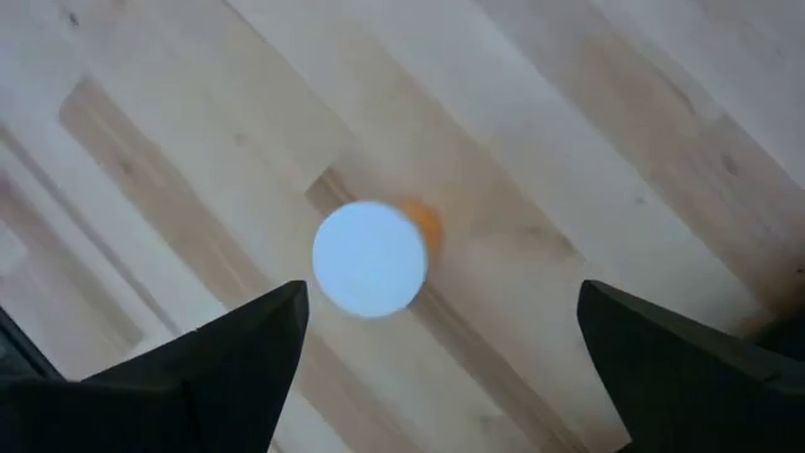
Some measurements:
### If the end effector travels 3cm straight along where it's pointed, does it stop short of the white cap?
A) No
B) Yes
B

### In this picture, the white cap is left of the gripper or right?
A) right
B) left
B

